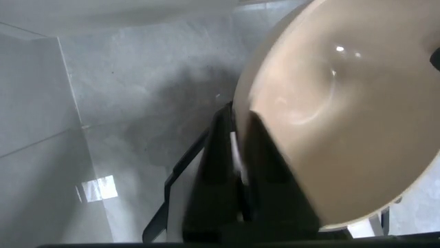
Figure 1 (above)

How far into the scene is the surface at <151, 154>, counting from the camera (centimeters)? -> Around 65.4 centimetres
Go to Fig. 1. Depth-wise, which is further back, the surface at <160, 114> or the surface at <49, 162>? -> The surface at <160, 114>
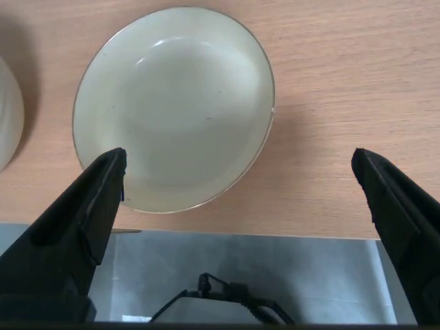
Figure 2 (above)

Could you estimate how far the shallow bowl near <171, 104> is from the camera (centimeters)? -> Around 22.1 centimetres
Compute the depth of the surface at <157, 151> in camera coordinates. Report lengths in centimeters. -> Around 21.2 centimetres
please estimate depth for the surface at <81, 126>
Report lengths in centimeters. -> Around 21.8 centimetres
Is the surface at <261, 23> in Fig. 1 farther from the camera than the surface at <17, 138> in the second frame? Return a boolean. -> True
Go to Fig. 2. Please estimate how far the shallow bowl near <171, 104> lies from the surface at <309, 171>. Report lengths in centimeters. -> Around 10.8 centimetres
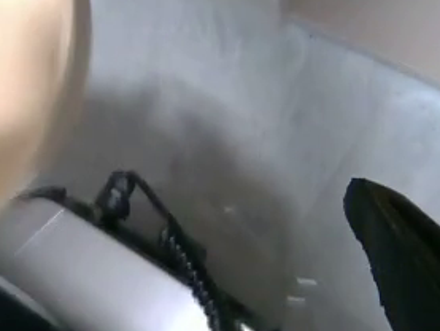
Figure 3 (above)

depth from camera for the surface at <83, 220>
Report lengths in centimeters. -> Around 42.5 centimetres
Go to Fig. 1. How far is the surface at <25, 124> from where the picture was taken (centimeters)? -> Around 41.5 centimetres
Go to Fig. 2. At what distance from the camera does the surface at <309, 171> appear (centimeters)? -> Around 18.6 centimetres
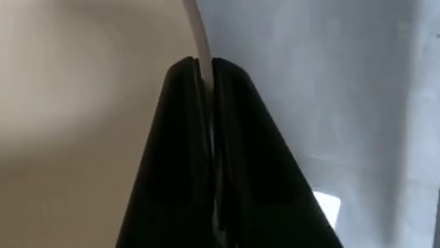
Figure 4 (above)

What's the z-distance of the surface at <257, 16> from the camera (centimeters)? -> Around 58.8 centimetres
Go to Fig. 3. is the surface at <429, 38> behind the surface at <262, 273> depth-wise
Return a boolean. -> False
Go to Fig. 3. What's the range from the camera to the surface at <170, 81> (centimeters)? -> Around 66.4 centimetres
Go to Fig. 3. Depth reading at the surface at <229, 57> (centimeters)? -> Around 65.7 centimetres
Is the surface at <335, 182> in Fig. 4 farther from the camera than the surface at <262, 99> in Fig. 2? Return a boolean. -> True
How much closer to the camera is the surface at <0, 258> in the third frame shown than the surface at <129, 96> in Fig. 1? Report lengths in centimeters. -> 16.9 centimetres
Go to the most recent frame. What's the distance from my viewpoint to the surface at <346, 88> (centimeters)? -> Around 61.1 centimetres
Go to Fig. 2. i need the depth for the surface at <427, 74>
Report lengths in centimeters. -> Around 18.7 centimetres
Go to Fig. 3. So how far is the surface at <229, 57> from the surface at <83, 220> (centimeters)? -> Around 31.5 centimetres
